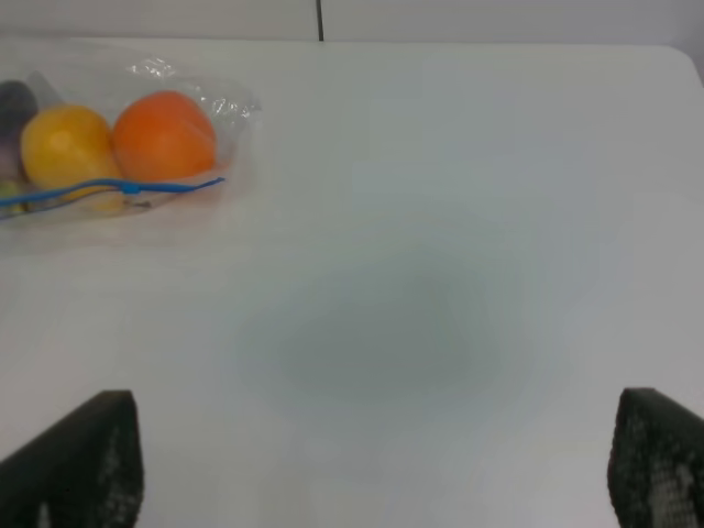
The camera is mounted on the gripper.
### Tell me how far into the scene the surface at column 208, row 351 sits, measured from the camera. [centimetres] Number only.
40.1

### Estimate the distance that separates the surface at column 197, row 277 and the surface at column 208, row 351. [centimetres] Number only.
5.7

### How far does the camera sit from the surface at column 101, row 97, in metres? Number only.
0.527

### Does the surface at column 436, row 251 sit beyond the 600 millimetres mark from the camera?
No.

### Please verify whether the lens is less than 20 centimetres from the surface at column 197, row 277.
No.

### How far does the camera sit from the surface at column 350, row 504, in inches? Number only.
13.5

